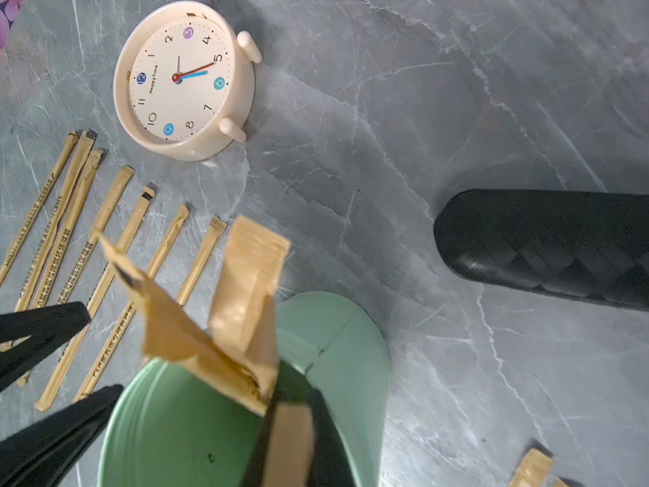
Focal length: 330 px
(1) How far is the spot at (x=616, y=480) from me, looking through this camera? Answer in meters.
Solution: 0.23 meters.
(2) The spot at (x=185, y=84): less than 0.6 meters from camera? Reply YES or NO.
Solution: YES.
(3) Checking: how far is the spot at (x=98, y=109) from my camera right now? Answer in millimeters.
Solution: 319 millimeters.
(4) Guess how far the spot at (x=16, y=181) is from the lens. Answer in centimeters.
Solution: 34 centimeters.
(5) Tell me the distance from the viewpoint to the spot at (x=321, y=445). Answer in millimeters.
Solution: 75 millimeters.
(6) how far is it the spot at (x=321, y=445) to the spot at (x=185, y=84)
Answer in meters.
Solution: 0.28 meters.
